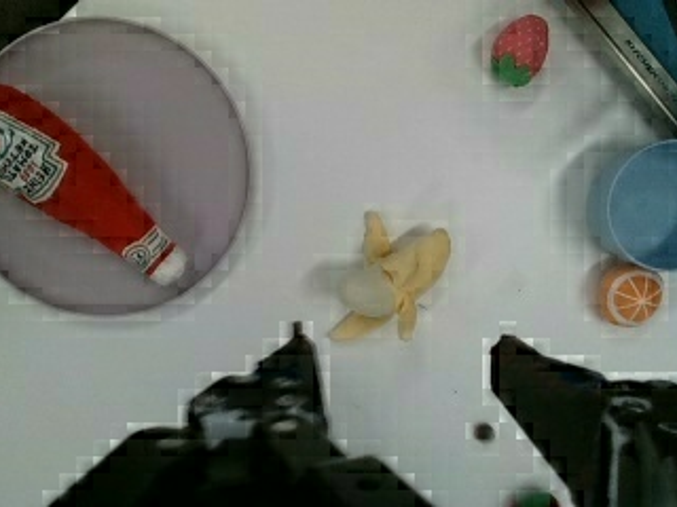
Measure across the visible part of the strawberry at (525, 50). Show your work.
Real size ≈ 4.3 cm
Opposite edges: (491, 50), (546, 50)
Size in pixels = 546 - 491 = 55 px
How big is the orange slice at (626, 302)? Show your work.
Real size ≈ 5.0 cm
Opposite edges: (618, 323), (640, 268)
Size in pixels = sqrt((640 - 618)^2 + (323 - 268)^2) = 59 px
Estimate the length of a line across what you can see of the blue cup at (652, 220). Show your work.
Real size ≈ 10.5 cm
Opposite edges: (652, 144), (652, 269)
Size in pixels = 269 - 144 = 125 px
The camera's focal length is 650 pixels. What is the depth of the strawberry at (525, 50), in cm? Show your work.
Depth = focal length * real size / size in pixels = 650 * 4.3 / 55 = 50.8 cm
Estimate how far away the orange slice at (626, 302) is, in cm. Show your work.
Depth = focal length * real size / size in pixels = 650 * 5.0 / 59 = 55.1 cm
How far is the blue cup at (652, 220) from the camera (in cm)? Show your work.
Depth = focal length * real size / size in pixels = 650 * 10.5 / 125 = 54.6 cm
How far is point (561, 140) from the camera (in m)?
0.570
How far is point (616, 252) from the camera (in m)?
0.542
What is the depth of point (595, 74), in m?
0.570
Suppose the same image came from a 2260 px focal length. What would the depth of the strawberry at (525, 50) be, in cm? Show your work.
Depth = focal length * real size / size in pixels = 2260 * 4.3 / 55 = 176.7 cm
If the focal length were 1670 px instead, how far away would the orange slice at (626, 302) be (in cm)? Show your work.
Depth = focal length * real size / size in pixels = 1670 * 5.0 / 59 = 141.5 cm
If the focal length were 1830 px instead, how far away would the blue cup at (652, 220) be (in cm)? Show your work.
Depth = focal length * real size / size in pixels = 1830 * 10.5 / 125 = 153.7 cm
